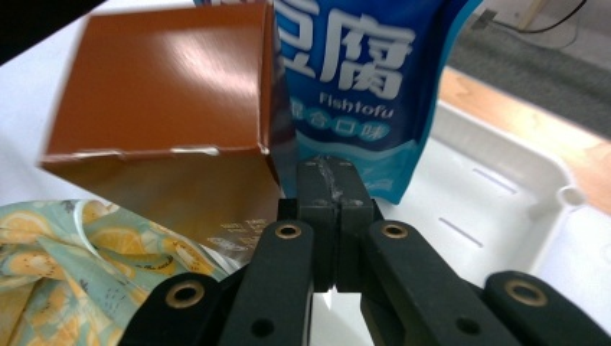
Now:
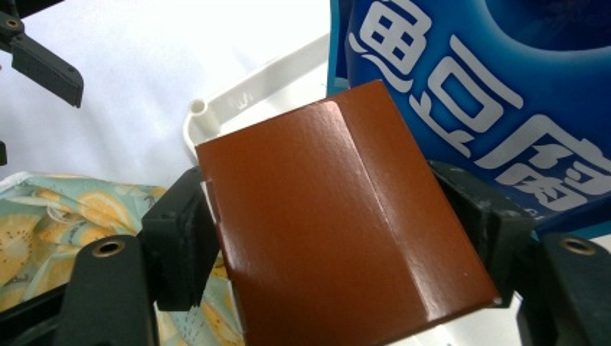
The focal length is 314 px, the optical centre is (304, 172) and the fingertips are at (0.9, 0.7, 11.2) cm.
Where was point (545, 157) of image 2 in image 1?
[353, 47]
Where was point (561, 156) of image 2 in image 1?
[359, 40]
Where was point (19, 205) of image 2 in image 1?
out of view
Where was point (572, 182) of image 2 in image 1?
[380, 61]
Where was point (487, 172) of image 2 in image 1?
[331, 84]
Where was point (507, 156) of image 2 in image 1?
[334, 60]
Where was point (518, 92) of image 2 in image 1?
[311, 0]
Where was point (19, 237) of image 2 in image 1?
out of view
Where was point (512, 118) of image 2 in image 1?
[319, 25]
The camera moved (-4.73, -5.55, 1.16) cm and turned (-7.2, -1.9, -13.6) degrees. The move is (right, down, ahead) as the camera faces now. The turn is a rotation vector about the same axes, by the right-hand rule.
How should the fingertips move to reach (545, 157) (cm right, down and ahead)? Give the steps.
Same point in image 1: (353, 47)
Lens distortion: small
With the camera's turn undone = (353, 47) rotated by (7.2, 1.9, 13.6) degrees = (402, 16)
Parallax in x = 402 - 545 = -143 px
Pixels from centre = 402 - 304 = 98 px
Depth = (focal length * move right - pixels from centre * move ahead) / parallax = (314 * (-4.73) - 98 * 1.16) / (-143) = (-1485.22 - 113.68) / (-143) = -1598.9 / (-143) = 11.2 cm
Right of the camera = (x - centre x) * depth / focal length = (545 - 304) * 11.2 / 314 = 8.6 cm
Down from the camera = (y - centre y) * depth / focal length = (157 - 172) * 11.2 / 314 = -0.5 cm
Offset = (right, down, depth) - fingertips = (8.6, -0.5, 11.2) - (0.9, 0.7, 11.2) = (7.7, -1.2, 0.0) cm
Would closing now pinch that exact spot? no
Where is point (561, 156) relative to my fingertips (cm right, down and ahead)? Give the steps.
Same point in image 1: (359, 40)
Lens distortion: small
With the camera's turn undone = (359, 40) rotated by (7.2, 1.9, 13.6) degrees = (410, 9)
Parallax in x = 410 - 561 = -151 px
Pixels from centre = 410 - 304 = 106 px
Depth = (focal length * move right - pixels from centre * move ahead) / parallax = (314 * (-4.73) - 106 * 1.16) / (-151) = (-1485.22 - 122.96) / (-151) = -1608.18 / (-151) = 10.7 cm
Right of the camera = (x - centre x) * depth / focal length = (561 - 304) * 10.7 / 314 = 8.8 cm
Down from the camera = (y - centre y) * depth / focal length = (156 - 172) * 10.7 / 314 = -0.5 cm
Offset = (right, down, depth) - fingertips = (8.8, -0.5, 10.7) - (0.9, 0.7, 11.2) = (7.9, -1.2, -0.5) cm
Would closing now pinch that exact spot? no
